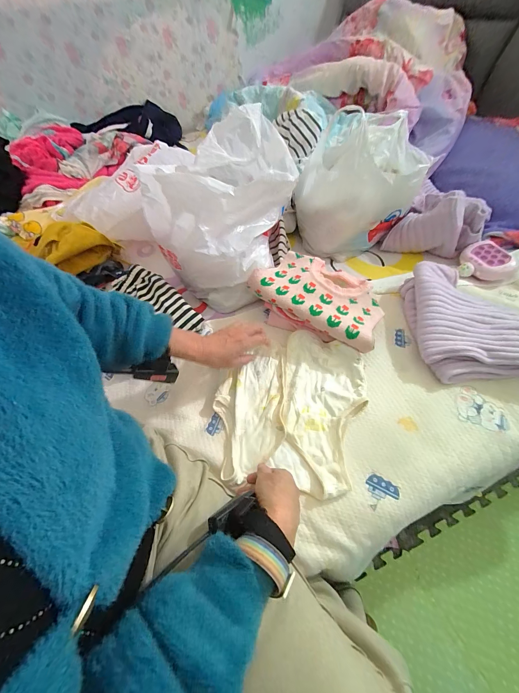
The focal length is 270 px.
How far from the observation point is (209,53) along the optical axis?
1.353 metres

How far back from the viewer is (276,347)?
57.0 centimetres

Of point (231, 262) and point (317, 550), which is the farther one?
point (231, 262)

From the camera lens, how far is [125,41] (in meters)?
1.162

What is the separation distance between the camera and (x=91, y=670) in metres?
0.205

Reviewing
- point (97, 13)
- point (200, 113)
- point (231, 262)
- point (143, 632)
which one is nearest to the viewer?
point (143, 632)

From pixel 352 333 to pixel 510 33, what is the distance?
1001 millimetres

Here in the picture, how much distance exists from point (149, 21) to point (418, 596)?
2.238m

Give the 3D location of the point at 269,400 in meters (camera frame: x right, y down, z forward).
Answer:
(0.018, 0.101, 0.506)

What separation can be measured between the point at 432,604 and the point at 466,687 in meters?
0.132

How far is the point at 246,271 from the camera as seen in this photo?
0.588 m

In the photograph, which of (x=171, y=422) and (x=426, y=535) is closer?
(x=171, y=422)

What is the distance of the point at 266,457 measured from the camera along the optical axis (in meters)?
0.450

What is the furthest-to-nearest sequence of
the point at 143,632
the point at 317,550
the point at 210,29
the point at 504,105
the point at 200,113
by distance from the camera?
the point at 200,113 > the point at 210,29 > the point at 504,105 > the point at 317,550 > the point at 143,632

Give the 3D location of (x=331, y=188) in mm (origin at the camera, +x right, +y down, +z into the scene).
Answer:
(155, -338, 576)

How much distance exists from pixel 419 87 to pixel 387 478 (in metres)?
1.052

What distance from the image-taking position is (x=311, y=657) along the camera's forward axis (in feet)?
0.837

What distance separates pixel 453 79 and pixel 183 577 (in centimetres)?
127.1

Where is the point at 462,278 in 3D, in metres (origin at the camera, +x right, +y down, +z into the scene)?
(0.477, -0.160, 0.632)

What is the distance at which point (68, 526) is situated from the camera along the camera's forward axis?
0.167 metres

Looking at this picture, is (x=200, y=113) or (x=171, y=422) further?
(x=200, y=113)

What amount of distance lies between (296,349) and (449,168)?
716mm

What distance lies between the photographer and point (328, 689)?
24.0cm
